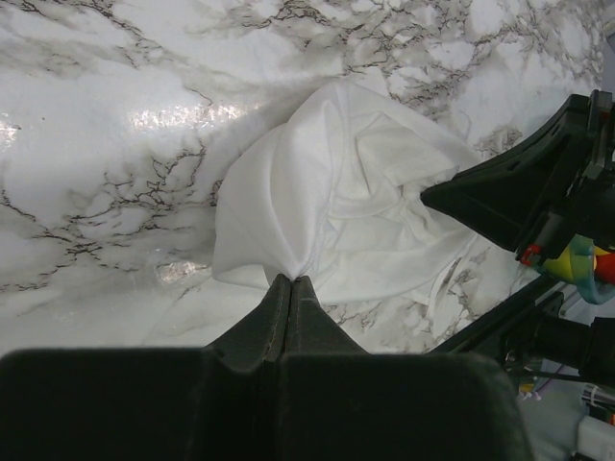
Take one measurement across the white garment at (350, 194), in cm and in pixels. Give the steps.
Real size ≈ 15.9 cm
Opposite edges: (327, 302), (373, 92)
Apparent size = √((373 - 327)² + (302 - 92)²) = 215 px
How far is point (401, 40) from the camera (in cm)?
30.5
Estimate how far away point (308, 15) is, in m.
0.246
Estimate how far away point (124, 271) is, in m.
0.196
